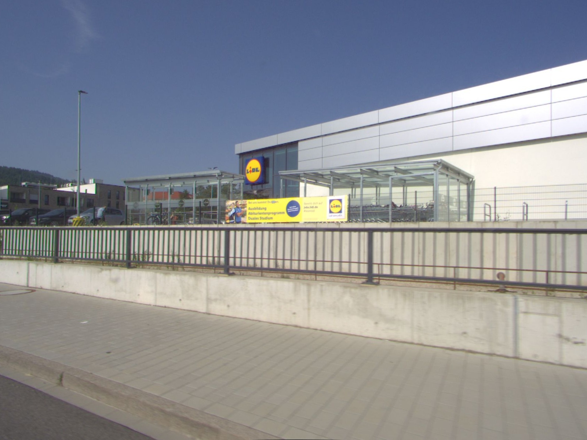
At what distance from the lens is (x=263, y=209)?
16121 millimetres

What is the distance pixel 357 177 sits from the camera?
67.2 ft

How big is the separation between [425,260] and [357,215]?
5.10 meters

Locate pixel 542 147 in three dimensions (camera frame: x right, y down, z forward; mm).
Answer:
(11348, -3192, 16434)

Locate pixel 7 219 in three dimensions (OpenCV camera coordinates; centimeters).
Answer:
(-2048, 0, 2586)

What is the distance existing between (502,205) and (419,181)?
426 cm

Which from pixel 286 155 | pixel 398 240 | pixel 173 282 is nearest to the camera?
pixel 173 282

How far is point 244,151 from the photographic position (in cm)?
2931

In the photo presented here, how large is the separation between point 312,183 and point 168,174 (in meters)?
8.36

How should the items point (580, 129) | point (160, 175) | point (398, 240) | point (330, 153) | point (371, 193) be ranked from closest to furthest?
point (398, 240)
point (580, 129)
point (160, 175)
point (371, 193)
point (330, 153)

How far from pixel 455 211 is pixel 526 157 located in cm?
395

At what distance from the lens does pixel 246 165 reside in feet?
94.3

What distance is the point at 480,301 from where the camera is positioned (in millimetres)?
8936

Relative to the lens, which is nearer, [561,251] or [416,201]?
[561,251]

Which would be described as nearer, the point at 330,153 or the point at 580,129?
the point at 580,129

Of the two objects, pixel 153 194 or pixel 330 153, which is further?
pixel 330 153

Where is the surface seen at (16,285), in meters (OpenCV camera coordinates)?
(-6.42, 1.46, 8.34)

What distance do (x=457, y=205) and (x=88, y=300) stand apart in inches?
686

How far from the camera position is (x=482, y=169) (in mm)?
18003

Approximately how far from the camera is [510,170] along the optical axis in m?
17.2

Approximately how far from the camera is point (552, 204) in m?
16.0

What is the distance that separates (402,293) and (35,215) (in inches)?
927

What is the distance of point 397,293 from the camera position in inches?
389
